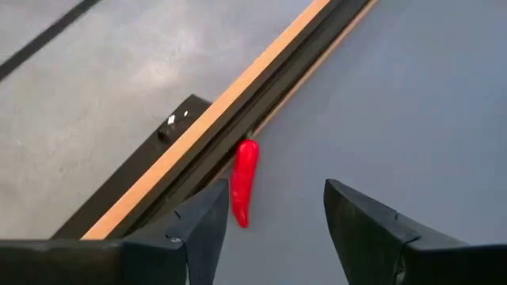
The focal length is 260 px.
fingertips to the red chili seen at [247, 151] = 5.7 centimetres
